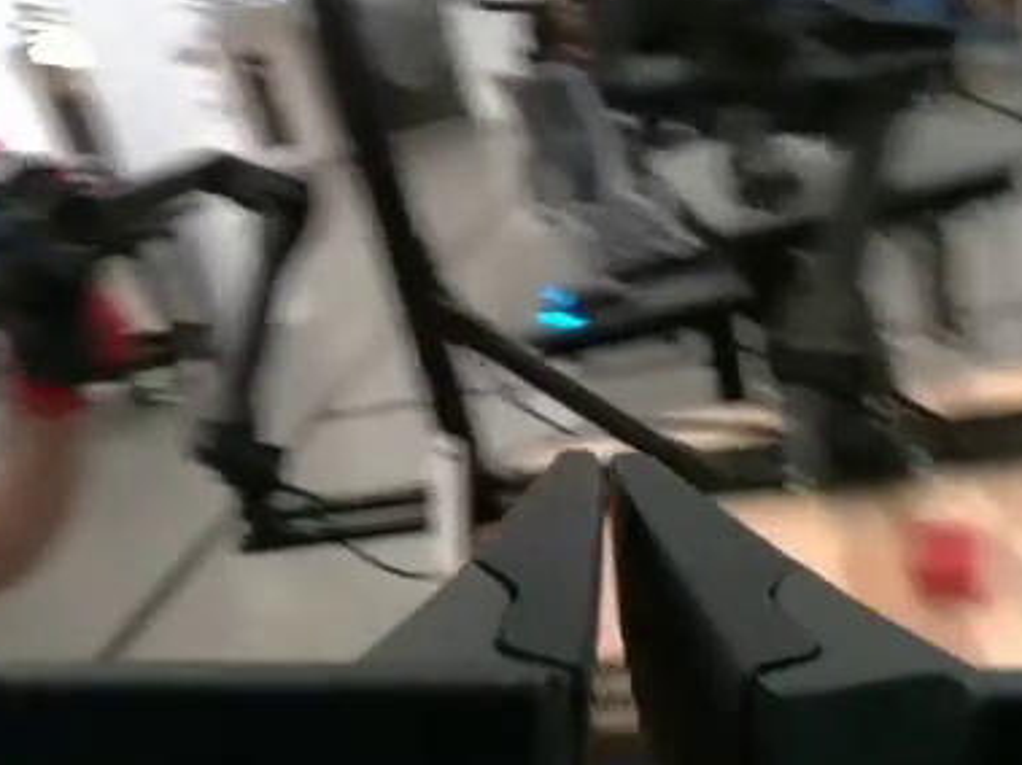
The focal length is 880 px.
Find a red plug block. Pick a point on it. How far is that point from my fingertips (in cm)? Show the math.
Where the fingertips would meet: at (607, 488), depth: about 10.9 cm
Red plug block: at (945, 540), depth: about 64.7 cm
Ahead = object depth - fingertip depth = 64.7 - 10.9 = 53.8 cm
Right of the fingertips: about 30.4 cm
Down from the fingertips: about 13.1 cm
Total distance = sqrt(ahead^2 + right^2 + down^2) = sqrt(53.8^2 + 30.4^2 + 13.1^2) = 63.2 cm
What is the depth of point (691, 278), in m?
1.218
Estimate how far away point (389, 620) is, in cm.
225.9
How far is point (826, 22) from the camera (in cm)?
50.8
